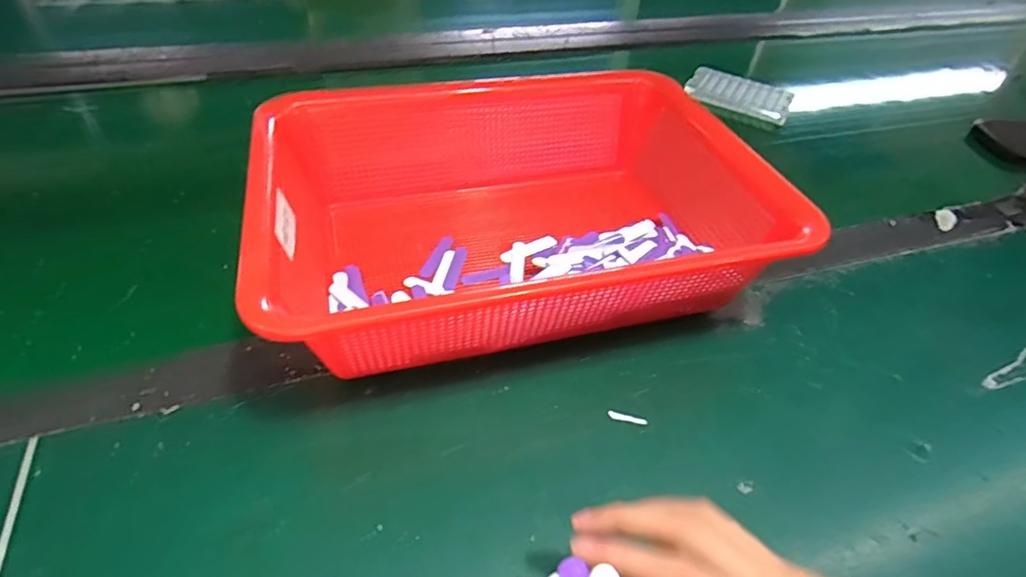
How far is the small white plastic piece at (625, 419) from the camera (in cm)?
35.1
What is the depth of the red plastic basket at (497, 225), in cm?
42.4
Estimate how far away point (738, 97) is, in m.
0.664
